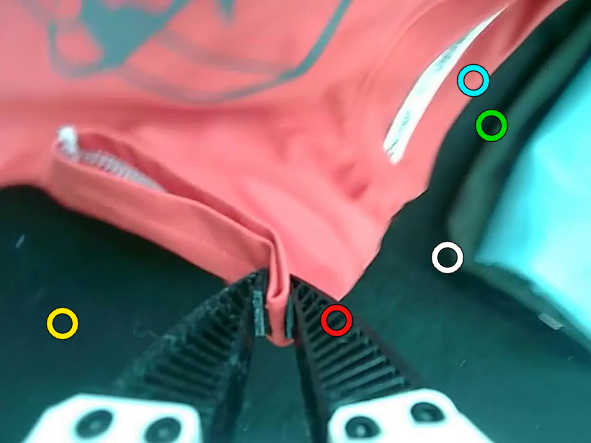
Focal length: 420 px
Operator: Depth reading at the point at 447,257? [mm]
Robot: 238 millimetres.
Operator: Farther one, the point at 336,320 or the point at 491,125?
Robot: The point at 491,125.
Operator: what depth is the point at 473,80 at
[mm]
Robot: 204 millimetres.
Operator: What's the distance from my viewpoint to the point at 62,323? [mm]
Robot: 235 millimetres.
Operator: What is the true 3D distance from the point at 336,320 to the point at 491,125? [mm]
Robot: 165 millimetres.
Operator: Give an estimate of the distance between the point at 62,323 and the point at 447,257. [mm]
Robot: 219 millimetres.
